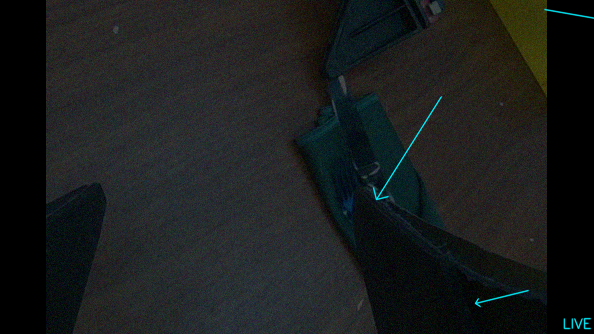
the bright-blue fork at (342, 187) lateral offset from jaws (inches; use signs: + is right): 3
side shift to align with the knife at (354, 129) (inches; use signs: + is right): 4
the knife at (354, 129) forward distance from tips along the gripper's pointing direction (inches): 6
